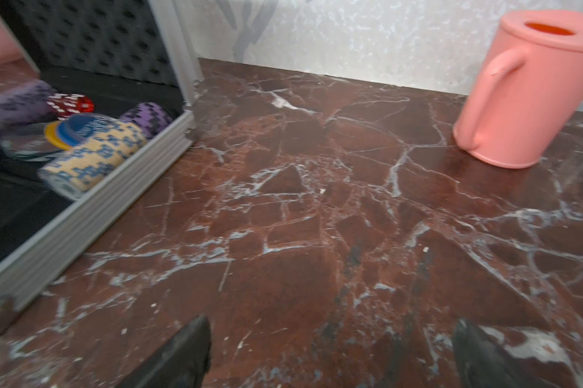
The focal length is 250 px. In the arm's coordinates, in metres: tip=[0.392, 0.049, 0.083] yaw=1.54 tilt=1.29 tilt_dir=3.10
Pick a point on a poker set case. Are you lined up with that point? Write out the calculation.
Poker set case: at (90, 15)
Where the gripper would land if lowered vertically: (324, 379)
Offset right in the picture ≈ -0.239 m
Offset up in the picture ≈ 0.253 m
Picture right, in the arm's axes = (cos(yaw), sin(yaw)) = (cos(1.54), sin(1.54)) = (0.031, 1.000)
Picture up, in the arm's axes = (-sin(yaw), cos(yaw)) = (-1.000, 0.031)
Move = offset right × picture right + offset up × picture up = -0.239 × (0.031, 1.000) + 0.253 × (-1.000, 0.031) = (-0.260, -0.231) m
New position = tip + move = (0.392, 0.049) + (-0.260, -0.231) = (0.132, -0.182) m
Distance to move = √((-0.260)² + (-0.231)²) = 0.348 m
Lined up (within 0.02 m)? 0.348 ≥ 0.02, so no
